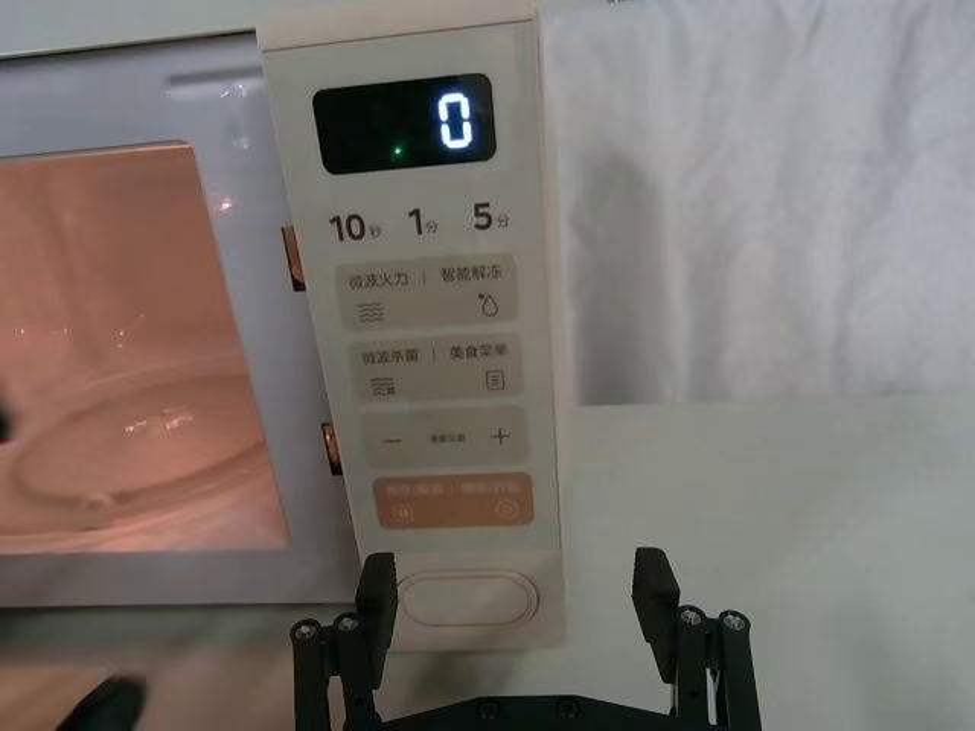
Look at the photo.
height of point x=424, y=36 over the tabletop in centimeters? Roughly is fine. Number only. 24
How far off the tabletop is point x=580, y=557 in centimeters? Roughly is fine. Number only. 0
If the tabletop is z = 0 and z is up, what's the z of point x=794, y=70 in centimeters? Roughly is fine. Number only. 24
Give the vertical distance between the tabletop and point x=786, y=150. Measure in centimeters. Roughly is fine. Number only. 18
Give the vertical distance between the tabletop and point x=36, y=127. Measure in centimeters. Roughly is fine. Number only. 23
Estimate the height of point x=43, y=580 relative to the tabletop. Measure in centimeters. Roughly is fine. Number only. 3
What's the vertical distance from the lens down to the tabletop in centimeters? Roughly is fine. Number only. 22
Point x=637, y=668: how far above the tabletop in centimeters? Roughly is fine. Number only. 0
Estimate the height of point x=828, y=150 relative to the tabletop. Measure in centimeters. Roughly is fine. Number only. 18
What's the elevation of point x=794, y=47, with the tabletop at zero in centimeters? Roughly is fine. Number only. 25
